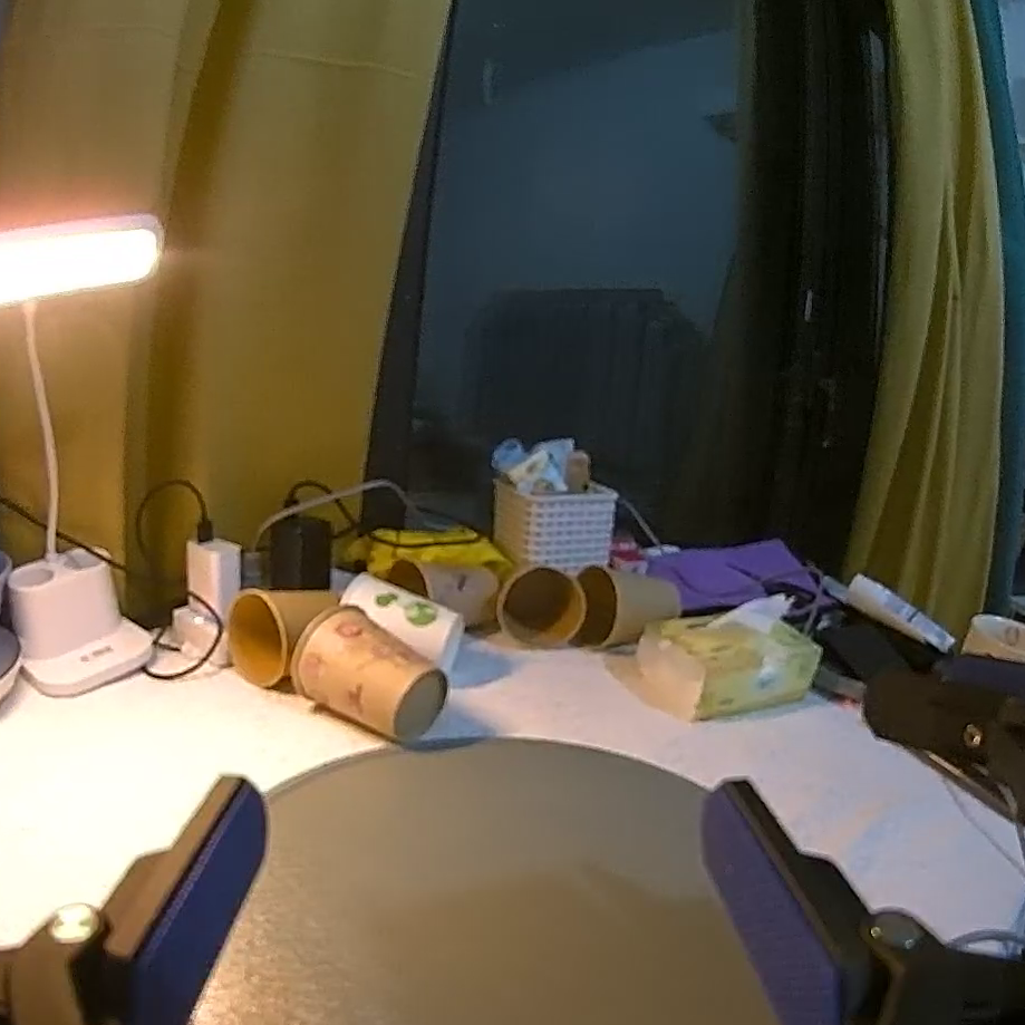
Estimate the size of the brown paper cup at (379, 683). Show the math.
Physical size ≈ 10.1 cm
Opposite edges: (303, 634), (435, 719)
Apparent size = √((435 - 303)² + (719 - 634)²) = 157 px
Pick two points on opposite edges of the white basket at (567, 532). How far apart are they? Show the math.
Physical size ≈ 11.8 cm
Opposite edges: (494, 524), (613, 530)
Apparent size = √((613 - 494)² + (530 - 524)²) = 119 px
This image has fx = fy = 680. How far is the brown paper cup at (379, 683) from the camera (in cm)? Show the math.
Depth = focal length · physical size / apparent size = 680 · 10.1 / 157 = 43.7 cm
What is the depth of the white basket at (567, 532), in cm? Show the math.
Depth = focal length · physical size / apparent size = 680 · 11.8 / 119 = 67.4 cm
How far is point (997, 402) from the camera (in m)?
0.912
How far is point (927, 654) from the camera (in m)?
0.537
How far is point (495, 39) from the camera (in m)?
0.580
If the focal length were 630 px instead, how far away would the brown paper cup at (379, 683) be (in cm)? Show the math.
Depth = focal length · physical size / apparent size = 630 · 10.1 / 157 = 40.5 cm
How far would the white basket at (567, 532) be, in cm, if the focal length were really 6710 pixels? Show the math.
Depth = focal length · physical size / apparent size = 6710 · 11.8 / 119 = 665.4 cm
